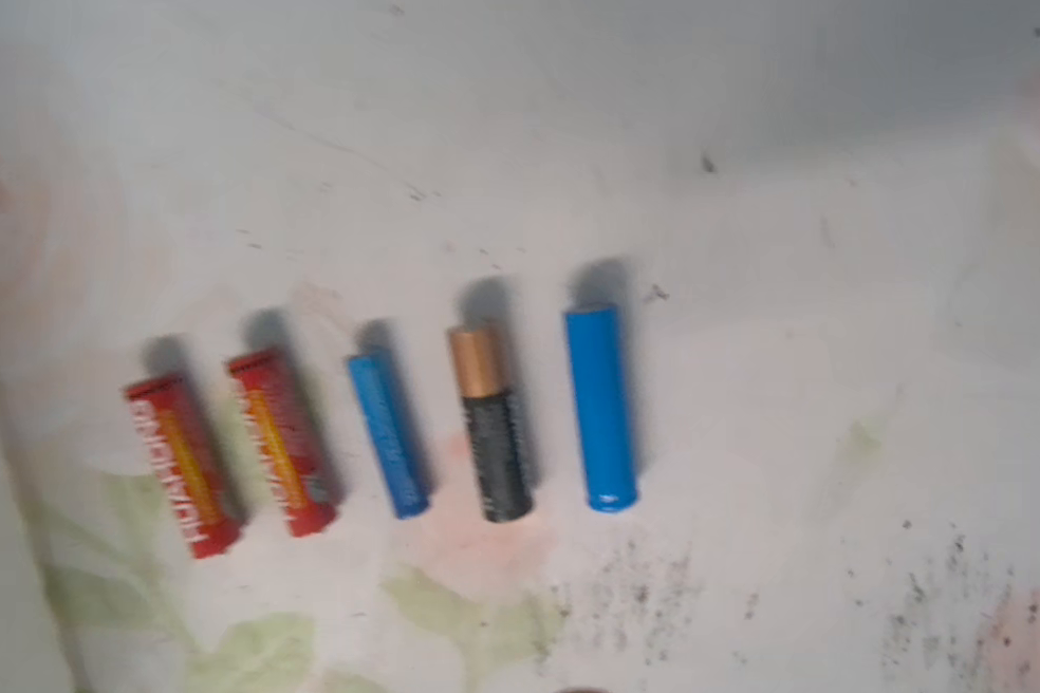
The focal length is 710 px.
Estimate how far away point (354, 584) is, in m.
0.207
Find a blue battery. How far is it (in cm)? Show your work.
Pixel: (589, 324)
Opposite edges: (591, 306), (612, 511)
Apparent size = sqrt((612 - 591)**2 + (511 - 306)**2) = 206 px
Actual size ~ 4.9 cm
Depth = focal length * actual size / apparent size = 710 * 4.9 / 206 = 16.9 cm
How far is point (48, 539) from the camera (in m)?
0.213
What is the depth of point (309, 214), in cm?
18.4
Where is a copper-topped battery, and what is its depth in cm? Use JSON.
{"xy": [476, 342], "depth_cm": 17.5}
